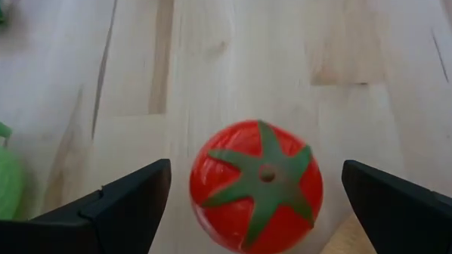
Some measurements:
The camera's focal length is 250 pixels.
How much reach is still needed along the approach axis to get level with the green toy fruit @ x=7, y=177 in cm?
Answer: about 2.3 centimetres
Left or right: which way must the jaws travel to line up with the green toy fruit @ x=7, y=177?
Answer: left
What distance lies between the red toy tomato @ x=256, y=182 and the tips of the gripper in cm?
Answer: about 1.6 centimetres
